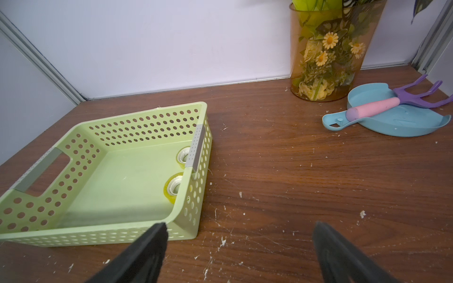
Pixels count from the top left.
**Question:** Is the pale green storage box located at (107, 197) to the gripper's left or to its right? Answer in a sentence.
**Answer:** Measured against the claw, the pale green storage box located at (107, 197) lies left.

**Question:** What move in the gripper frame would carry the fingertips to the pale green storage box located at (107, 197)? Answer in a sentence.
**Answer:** The fingertips will meet the pale green storage box located at (107, 197) after a gripper-frame move of 251 mm left, 138 mm down and 165 mm forward.

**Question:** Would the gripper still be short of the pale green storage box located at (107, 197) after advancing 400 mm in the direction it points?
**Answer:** No.

